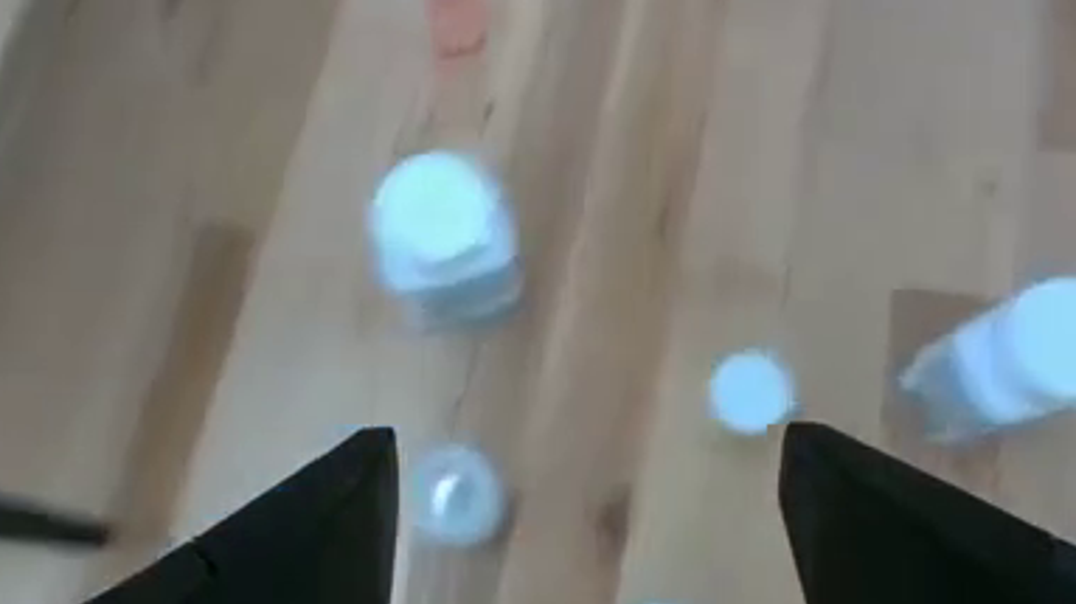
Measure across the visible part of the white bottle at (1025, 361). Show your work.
True span ≈ 3.7 cm
Edge pixels: (998, 306), (1052, 414)
Apparent span = √((1052 - 998)² + (414 - 306)²) = 121 px
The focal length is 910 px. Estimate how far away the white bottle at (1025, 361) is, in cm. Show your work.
Depth = focal length × true span / apparent span = 910 × 3.7 / 121 = 27.8 cm
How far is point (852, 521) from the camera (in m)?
0.087
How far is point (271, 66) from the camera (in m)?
0.417
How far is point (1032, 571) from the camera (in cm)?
6.8
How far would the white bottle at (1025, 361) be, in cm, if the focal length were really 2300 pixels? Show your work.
Depth = focal length × true span / apparent span = 2300 × 3.7 / 121 = 70.3 cm
